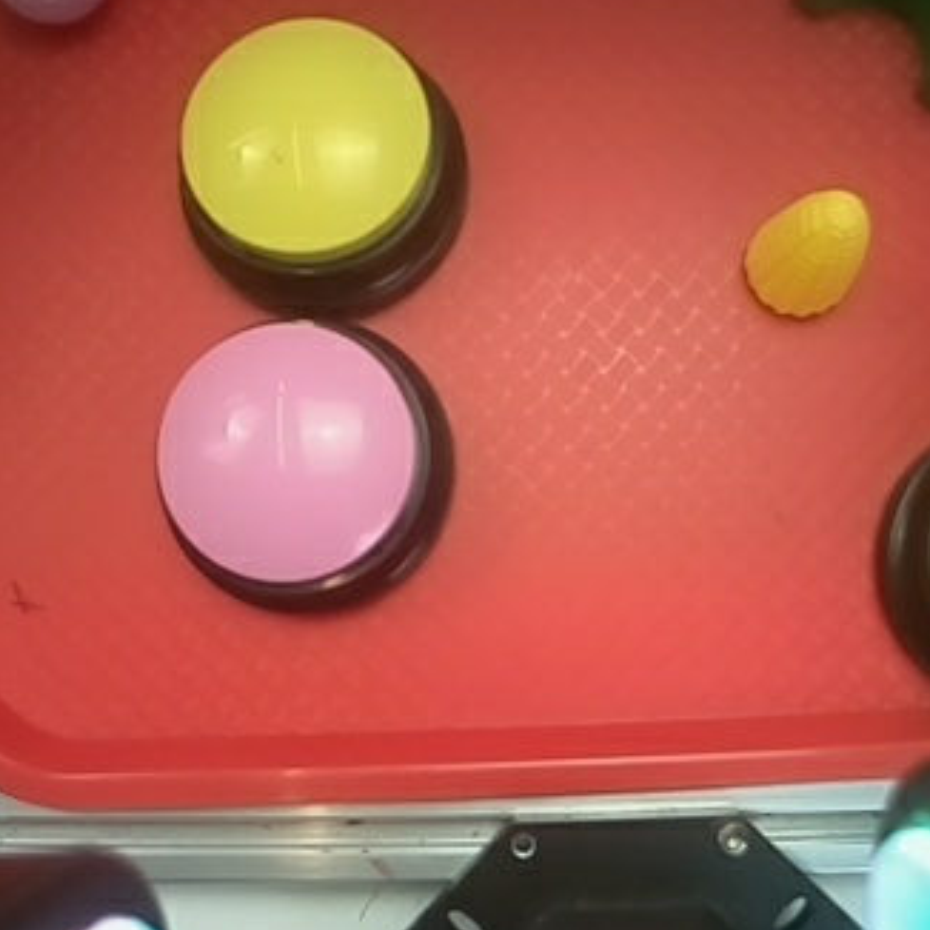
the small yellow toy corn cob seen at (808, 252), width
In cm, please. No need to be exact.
My estimate is 4 cm.

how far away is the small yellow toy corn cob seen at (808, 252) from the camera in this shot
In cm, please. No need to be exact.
The depth is 26 cm.

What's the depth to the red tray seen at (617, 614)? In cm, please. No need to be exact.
Somewhere near 29 cm.

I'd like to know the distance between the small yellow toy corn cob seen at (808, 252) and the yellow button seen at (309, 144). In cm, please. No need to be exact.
Just about 14 cm.

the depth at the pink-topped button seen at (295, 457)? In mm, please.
Roughly 252 mm.

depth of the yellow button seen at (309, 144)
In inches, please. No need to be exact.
The camera is 10 in from the yellow button seen at (309, 144).

